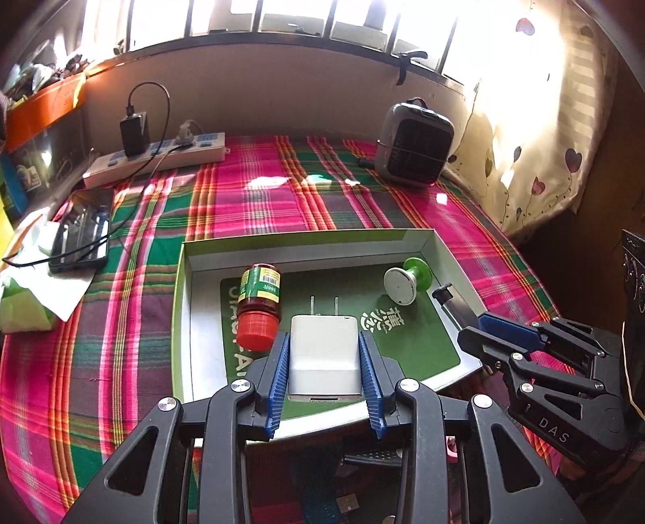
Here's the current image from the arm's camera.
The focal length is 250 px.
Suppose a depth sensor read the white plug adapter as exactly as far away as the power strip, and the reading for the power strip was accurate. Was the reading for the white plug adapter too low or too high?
too high

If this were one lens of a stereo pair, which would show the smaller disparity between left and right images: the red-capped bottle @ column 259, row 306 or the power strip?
the power strip

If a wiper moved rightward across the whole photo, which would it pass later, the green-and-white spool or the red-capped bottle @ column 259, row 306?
the green-and-white spool

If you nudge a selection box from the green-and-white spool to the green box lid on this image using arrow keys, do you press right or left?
left

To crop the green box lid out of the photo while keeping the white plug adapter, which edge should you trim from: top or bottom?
top

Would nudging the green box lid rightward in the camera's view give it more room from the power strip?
yes

